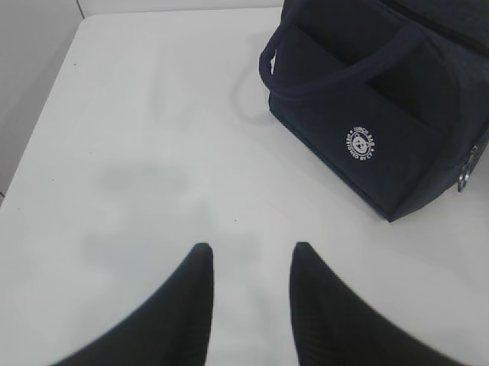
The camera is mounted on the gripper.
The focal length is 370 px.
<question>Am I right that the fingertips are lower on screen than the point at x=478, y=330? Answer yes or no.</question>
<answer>no</answer>
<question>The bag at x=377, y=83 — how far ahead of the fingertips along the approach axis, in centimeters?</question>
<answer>22.8 centimeters</answer>
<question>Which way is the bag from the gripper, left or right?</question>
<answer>right</answer>
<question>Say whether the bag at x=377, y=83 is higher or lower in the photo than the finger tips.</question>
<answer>higher</answer>
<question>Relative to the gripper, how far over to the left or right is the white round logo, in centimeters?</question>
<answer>right: 11.0 centimeters</answer>
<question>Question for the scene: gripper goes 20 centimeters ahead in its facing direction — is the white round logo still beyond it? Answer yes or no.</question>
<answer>yes</answer>
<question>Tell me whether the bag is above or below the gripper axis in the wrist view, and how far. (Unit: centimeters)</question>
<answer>up: 3.0 centimeters</answer>
